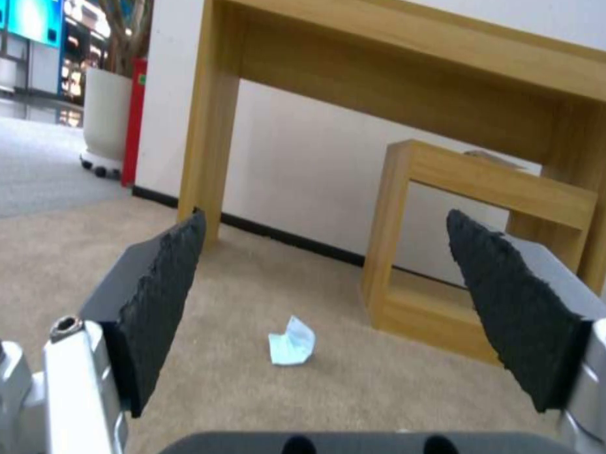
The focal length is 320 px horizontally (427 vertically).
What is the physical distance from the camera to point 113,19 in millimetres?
1887

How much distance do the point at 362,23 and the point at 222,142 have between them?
64.8 centimetres

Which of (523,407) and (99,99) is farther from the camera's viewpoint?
(99,99)

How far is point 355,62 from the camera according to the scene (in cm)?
125.4

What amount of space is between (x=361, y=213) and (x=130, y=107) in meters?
1.41

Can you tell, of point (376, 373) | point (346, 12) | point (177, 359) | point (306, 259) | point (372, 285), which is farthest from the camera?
point (306, 259)

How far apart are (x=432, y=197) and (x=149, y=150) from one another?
1502 mm

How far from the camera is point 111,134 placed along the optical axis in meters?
1.88

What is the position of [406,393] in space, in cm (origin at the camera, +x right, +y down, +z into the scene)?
(25.0, 30.4, 76.0)

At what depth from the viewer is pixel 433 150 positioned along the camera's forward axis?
0.97 metres

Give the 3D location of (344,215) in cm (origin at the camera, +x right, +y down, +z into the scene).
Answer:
(21.5, -4.4, 165.2)

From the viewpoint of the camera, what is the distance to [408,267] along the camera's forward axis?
5.373ft

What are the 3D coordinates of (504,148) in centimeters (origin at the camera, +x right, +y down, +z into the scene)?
(82.5, -24.1, 127.8)

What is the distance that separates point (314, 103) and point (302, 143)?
0.17 m

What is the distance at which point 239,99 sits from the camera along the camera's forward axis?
1.65 meters

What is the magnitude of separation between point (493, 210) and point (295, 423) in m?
1.44

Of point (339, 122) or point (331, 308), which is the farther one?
point (339, 122)

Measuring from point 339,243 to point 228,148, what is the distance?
0.67 metres

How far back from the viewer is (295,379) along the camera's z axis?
70.3 cm

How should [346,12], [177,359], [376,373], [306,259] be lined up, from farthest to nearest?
[306,259], [346,12], [376,373], [177,359]

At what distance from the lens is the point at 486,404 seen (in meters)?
0.81

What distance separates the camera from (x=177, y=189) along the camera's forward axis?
5.548 feet
